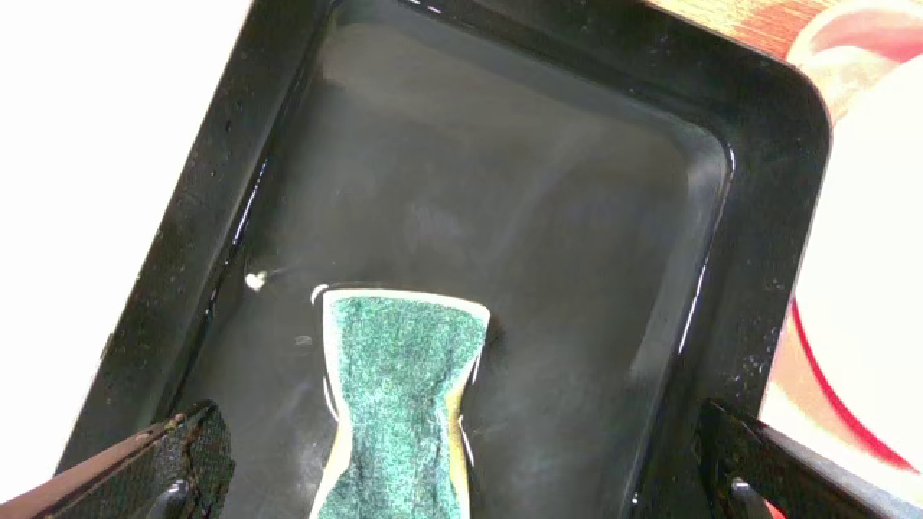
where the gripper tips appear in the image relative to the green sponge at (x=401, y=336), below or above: below
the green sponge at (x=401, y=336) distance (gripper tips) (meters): 0.05
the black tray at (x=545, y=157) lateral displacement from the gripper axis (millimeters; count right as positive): 33
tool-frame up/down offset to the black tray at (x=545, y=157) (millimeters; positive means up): 28
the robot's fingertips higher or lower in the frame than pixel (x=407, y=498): higher
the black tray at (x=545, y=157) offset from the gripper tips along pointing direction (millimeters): 111
